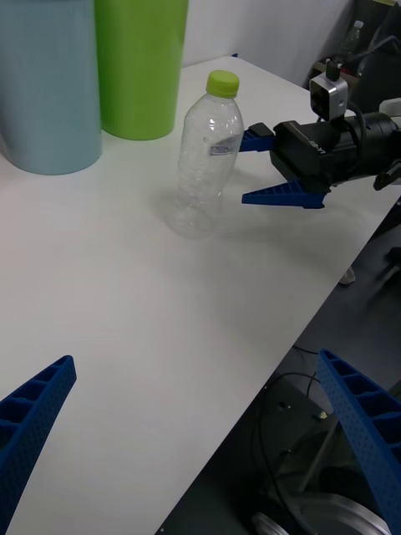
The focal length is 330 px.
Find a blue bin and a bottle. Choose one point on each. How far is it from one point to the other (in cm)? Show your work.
Blue bin: pixel (46, 84), depth ≈ 39.7 cm
Bottle: pixel (205, 160), depth ≈ 35.6 cm
Difference across the image ≈ 22.1 cm
Depth difference = 39.7 - 35.6 = 4.1 cm
Total distance = √(difference across the image² + depth difference²) = √(22.1² + 4.1²) = 22.5 cm
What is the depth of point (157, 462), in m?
0.279
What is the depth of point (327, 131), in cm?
38.6
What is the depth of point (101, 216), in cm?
45.8
